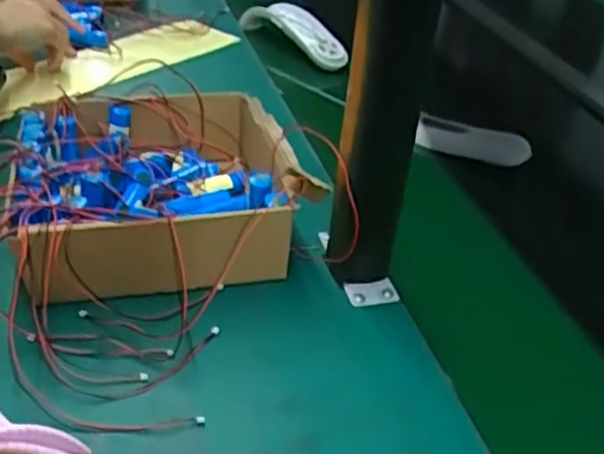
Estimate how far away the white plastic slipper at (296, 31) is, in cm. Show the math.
Edges: (245, 10), (348, 61)
Actual size across the view ≈ 15.4 cm
Apparent size = sqrt((348 - 245)^2 + (61 - 10)^2) = 115 px
Focal length ≈ 680 px
Depth = focal length * actual size / apparent size = 680 * 15.4 / 115 = 91.1 cm
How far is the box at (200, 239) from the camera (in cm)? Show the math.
Edges: (26, 231), (291, 219)
Actual size across the view ≈ 22.0 cm
Apparent size = sqrt((291 - 26)^2 + (231 - 219)^2) = 265 px
Depth = focal length * actual size / apparent size = 680 * 22.0 / 265 = 56.5 cm
